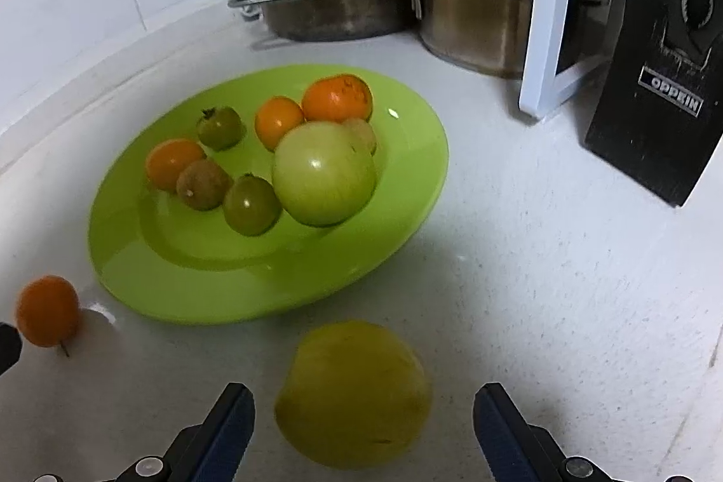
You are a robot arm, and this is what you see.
Carrying the loose orange seen at <47, 310> to the green plate seen at <397, 227> means a horizontal move to the right in the frame.
The depth of the green plate seen at <397, 227> relative to the yellow-green fruit seen at <352, 395>, from the camera's perspective: farther.
To place the yellow-green fruit seen at <352, 395> at the loose orange seen at <47, 310>, the robot would have to move it horizontally to the left in the image.
